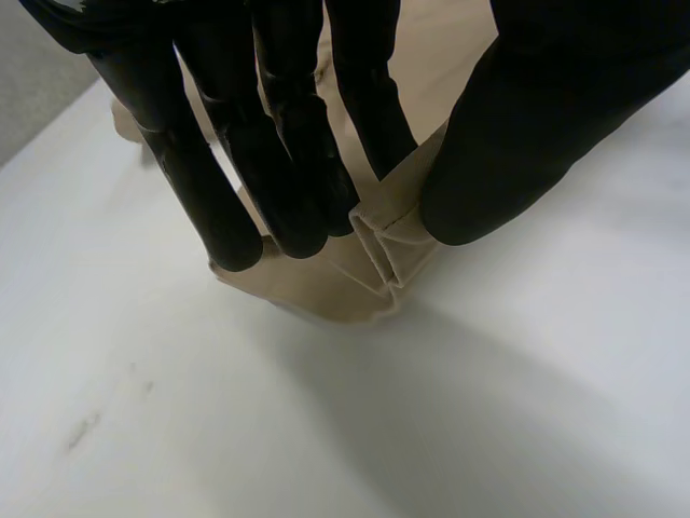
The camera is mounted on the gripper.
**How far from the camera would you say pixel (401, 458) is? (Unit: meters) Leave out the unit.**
0.181

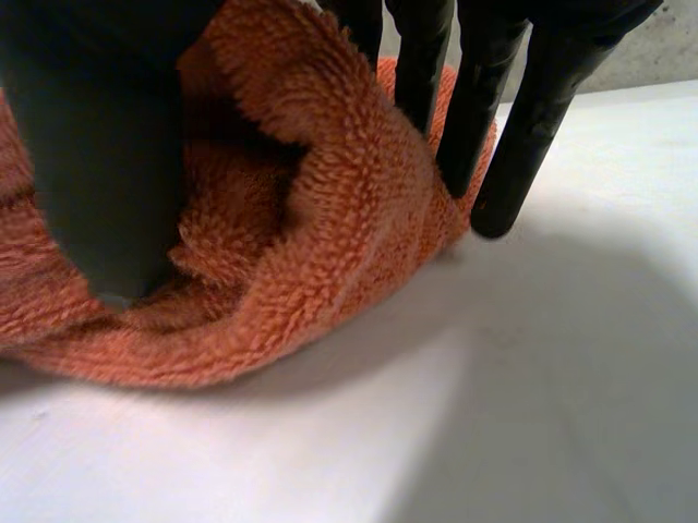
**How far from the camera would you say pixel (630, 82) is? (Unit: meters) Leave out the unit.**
0.508

